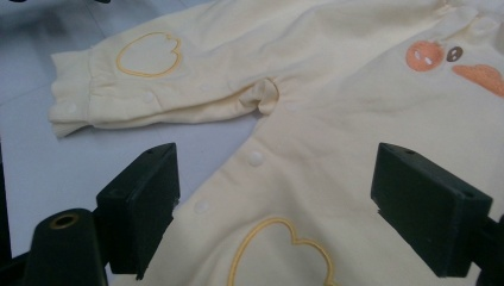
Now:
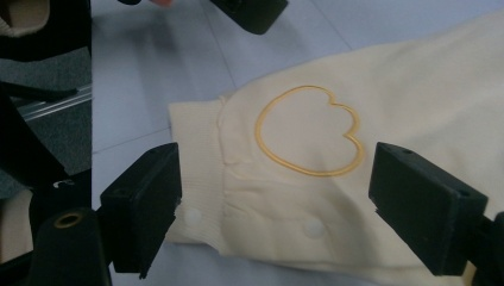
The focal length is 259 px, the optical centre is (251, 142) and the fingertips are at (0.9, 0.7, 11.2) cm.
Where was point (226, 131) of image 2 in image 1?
[92, 61]
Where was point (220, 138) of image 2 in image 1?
[89, 66]
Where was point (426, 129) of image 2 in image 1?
[224, 41]
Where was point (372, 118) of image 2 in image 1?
[191, 41]
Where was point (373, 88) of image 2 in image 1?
[195, 27]
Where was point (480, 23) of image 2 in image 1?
out of view
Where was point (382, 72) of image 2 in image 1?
[201, 17]
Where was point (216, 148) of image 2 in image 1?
[86, 71]
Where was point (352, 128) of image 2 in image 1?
[176, 47]
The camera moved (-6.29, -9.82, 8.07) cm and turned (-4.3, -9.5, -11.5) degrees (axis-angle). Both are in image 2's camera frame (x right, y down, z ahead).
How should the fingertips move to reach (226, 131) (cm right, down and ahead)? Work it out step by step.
In image 1: (92, 61)
Lens distortion: small
Without the rotation = (92, 61) rotated by (4.3, 9.5, 11.5) degrees = (162, 22)
Disparity in y = 22 − 131 = -109 px
Pixels from centre = 22 − 142 = -120 px
Depth = (focal length × move down − pixels from centre × move ahead) / disparity = (259 × (-9.82) − (-120) × 8.07) / (-109) = (-2543.38 − (-968.4)) / (-109) = -1574.98 / (-109) = 14.4 cm
Right of the camera = (x − centre x) × depth / focal length = (226 − 251) × 14.4 / 259 = -1.4 cm
Down from the camera = (y − centre y) × depth / focal length = (131 − 142) × 14.4 / 259 = -0.6 cm
Offset = (right, down, depth) − fingertips = (-1.4, -0.6, 14.4) − (0.9, 0.7, 11.2) = (-2.3, -1.3, 3.2) cm
Between the fingers? no
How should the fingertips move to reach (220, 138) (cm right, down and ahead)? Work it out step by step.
In image 1: (89, 66)
Lens distortion: small
Without the rotation = (89, 66) rotated by (4.3, 9.5, 11.5) degrees = (158, 26)
Disparity in y = 26 − 138 = -112 px
Pixels from centre = 26 − 142 = -116 px
Depth = (focal length × move down − pixels from centre × move ahead) / disparity = (259 × (-9.82) − (-116) × 8.07) / (-112) = (-2543.38 − (-936.12)) / (-112) = -1607.26 / (-112) = 14.4 cm
Right of the camera = (x − centre x) × depth / focal length = (220 − 251) × 14.4 / 259 = -1.7 cm
Down from the camera = (y − centre y) × depth / focal length = (138 − 142) × 14.4 / 259 = -0.2 cm
Offset = (right, down, depth) − fingertips = (-1.7, -0.2, 14.4) − (0.9, 0.7, 11.2) = (-2.6, -0.9, 3.2) cm
Between the fingers? no
